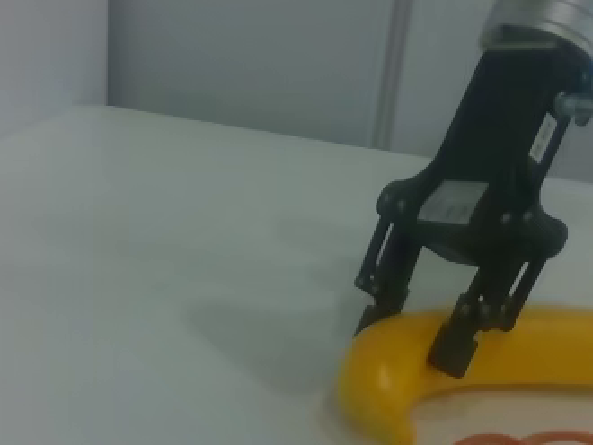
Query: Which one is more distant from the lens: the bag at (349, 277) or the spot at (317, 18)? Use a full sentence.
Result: I'd need a view that shows the bag, and this one doesn't.
Query: Camera distance of the banana at (586, 350)? Use a full sentence.
Result: The range from the camera to the banana at (586, 350) is 47.7cm.
